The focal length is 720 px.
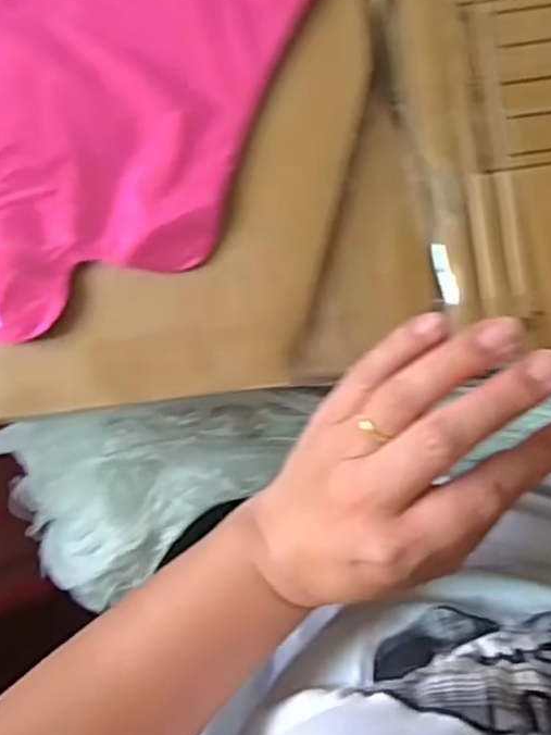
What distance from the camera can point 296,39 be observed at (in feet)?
1.010

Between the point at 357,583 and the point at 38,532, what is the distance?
33.4 centimetres

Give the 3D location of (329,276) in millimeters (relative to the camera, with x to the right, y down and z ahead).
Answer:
(25, -39, 307)

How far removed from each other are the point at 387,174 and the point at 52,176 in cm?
14.2

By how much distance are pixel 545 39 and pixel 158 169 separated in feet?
0.571

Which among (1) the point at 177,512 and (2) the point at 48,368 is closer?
(2) the point at 48,368

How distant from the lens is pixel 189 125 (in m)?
0.313

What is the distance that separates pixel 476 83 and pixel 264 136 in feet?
0.307

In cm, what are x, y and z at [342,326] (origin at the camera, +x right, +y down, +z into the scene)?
(3.0, -1.8, 30.7)

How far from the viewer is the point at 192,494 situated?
0.482m

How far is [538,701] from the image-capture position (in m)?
0.211

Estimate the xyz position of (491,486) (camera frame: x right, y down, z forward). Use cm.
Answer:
(7.6, 4.1, 24.6)

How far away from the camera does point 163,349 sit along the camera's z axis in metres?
0.313

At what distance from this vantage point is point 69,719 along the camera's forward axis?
287 mm

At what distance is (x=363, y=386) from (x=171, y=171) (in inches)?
5.03

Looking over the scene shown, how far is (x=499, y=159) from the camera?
29.9 centimetres

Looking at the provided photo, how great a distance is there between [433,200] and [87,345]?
0.524 feet

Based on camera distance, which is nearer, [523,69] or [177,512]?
[523,69]

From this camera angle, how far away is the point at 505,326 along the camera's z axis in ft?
0.783

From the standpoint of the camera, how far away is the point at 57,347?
32.0 cm
